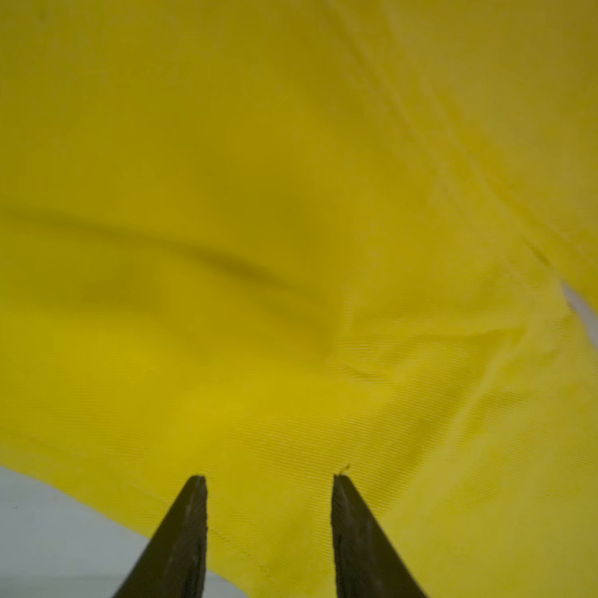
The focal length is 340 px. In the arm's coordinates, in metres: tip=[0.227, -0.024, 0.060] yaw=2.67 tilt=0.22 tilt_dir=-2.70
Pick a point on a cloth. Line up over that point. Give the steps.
Cloth: at (230, 207)
Where the gripper would land: (231, 394)
Error right in the image ≈ 0.000 m
Error up in the image ≈ 0.071 m
Image right, in the arm's axes = (cos(yaw), sin(yaw)) = (cos(2.67), sin(2.67)) = (-0.891, 0.454)
Image up, in the arm's axes = (-sin(yaw), cos(yaw)) = (-0.454, -0.891)
Move = error right × image right + error up × image up = 0.000 × (-0.891, 0.454) + 0.071 × (-0.454, -0.891) = (-0.032, -0.063) m
New position = tip + move = (0.227, -0.024) + (-0.032, -0.063) = (0.195, -0.087) m
Length of the move = √((-0.032)² + (-0.063)²) = 0.071 m
Lined up already (within 0.02 m)? 0.071 ≥ 0.02, so no
